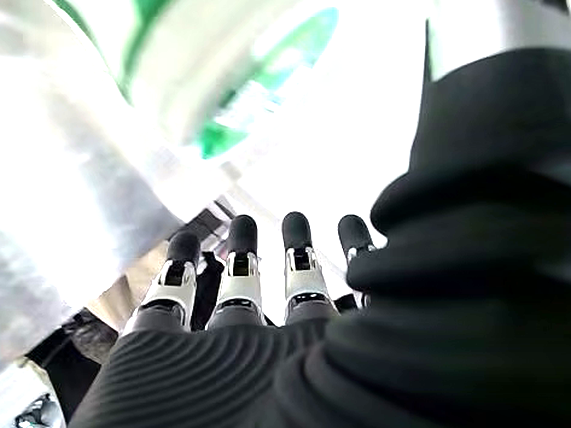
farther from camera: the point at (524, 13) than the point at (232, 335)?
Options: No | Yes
No
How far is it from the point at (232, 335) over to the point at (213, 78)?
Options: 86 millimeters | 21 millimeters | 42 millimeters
86 millimeters
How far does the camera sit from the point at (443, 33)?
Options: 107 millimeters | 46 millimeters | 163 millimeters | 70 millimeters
70 millimeters
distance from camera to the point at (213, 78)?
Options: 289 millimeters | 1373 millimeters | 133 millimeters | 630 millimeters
133 millimeters
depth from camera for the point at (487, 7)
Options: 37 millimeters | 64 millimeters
64 millimeters
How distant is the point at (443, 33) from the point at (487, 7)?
8 millimeters
